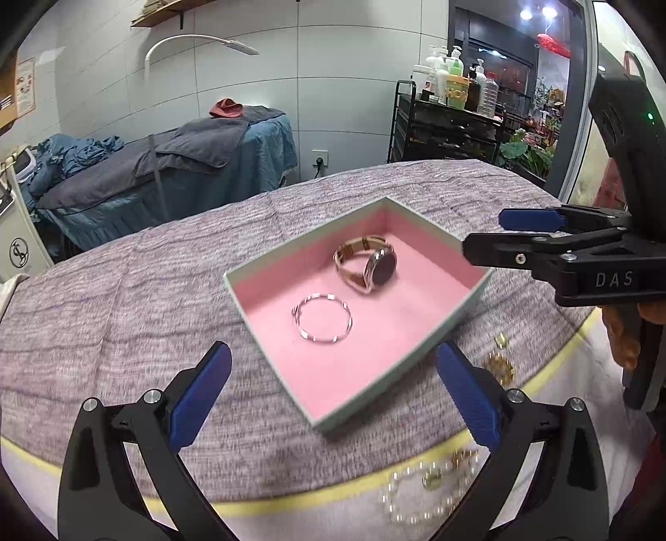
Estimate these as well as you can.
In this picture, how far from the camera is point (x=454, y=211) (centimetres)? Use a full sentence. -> From where the picture was taken, point (x=454, y=211) is about 33.9cm away.
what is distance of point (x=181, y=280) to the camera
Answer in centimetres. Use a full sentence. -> The distance between the lens and point (x=181, y=280) is 26.8cm.
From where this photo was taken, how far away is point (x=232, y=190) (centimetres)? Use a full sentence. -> The distance from the camera to point (x=232, y=190) is 77.6cm.
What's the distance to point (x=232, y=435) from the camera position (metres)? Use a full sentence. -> From where the picture was taken, point (x=232, y=435) is about 0.153m away.
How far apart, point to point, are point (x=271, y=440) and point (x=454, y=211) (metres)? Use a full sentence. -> The 3D distance between point (x=271, y=440) and point (x=454, y=211) comes to 0.359m.
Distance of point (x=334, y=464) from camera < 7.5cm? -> No.
